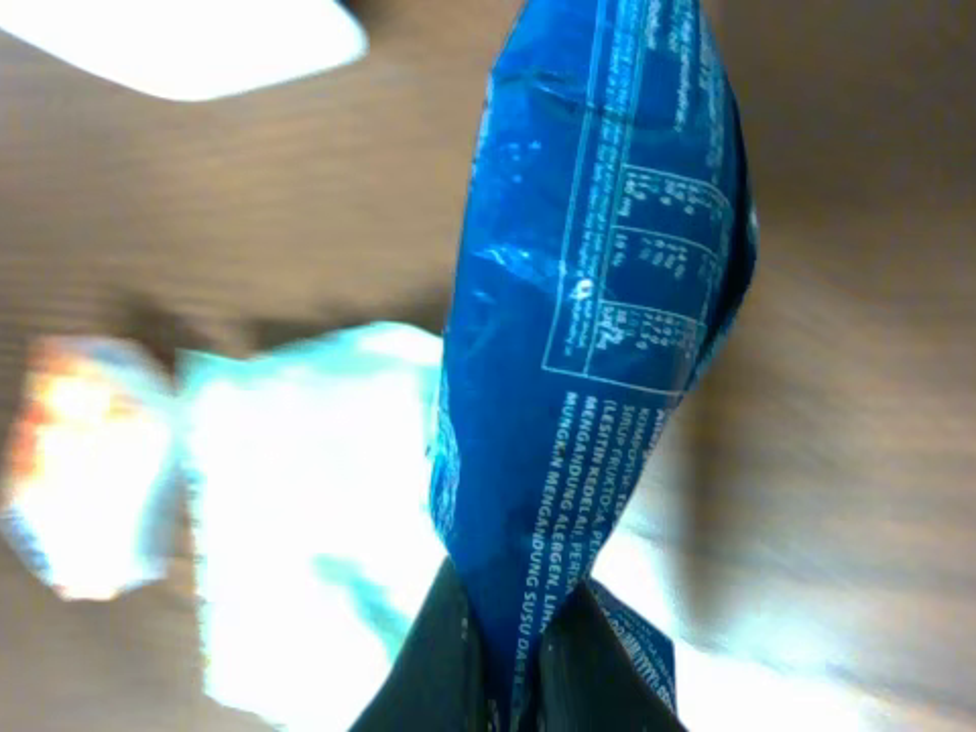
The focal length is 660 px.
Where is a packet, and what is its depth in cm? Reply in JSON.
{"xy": [82, 495], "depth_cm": 21.3}
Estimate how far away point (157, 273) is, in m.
0.23
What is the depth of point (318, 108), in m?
0.20
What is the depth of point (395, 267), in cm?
19.2
